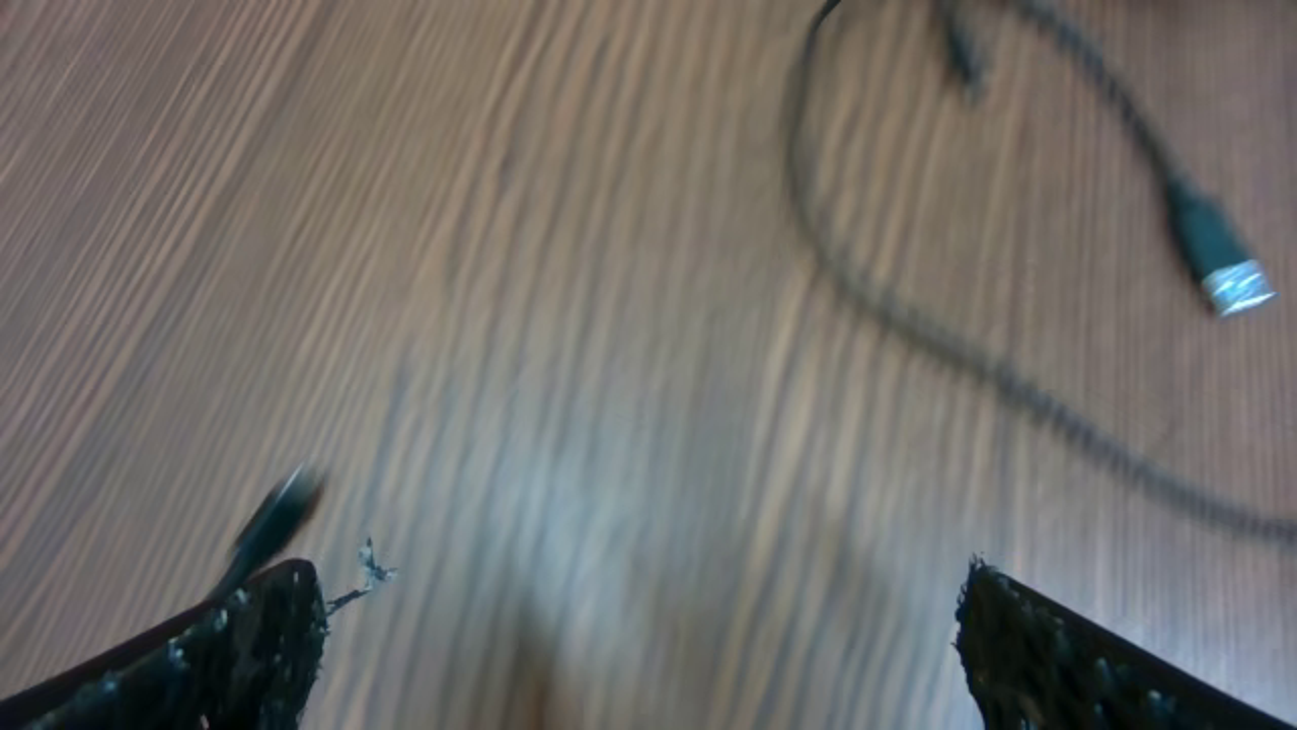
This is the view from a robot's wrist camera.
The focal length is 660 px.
Check whether the small connector located at (x=1227, y=272) measures more than 2 inches from side to side. No.
length the small connector located at (x=1227, y=272) please Roughly 2.0 inches.
